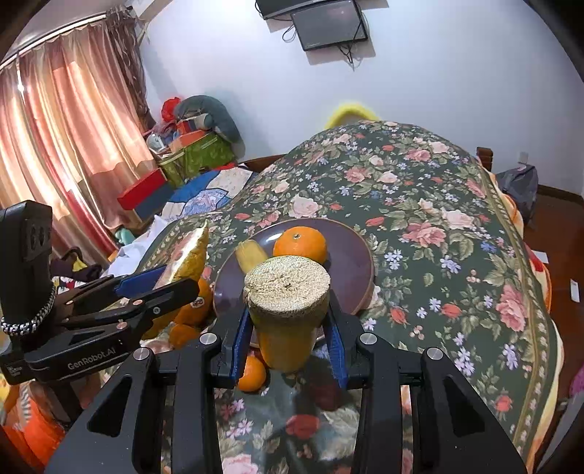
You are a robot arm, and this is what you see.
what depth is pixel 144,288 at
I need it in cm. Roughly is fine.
The depth is 17 cm.
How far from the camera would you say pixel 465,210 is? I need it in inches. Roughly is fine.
11 in from the camera.
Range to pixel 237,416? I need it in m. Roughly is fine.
Maybe 0.15 m.
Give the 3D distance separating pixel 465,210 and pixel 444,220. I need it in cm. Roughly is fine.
Around 6 cm, point to point.
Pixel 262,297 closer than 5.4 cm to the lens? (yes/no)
No.
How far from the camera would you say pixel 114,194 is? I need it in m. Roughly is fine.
Depth: 1.40 m.
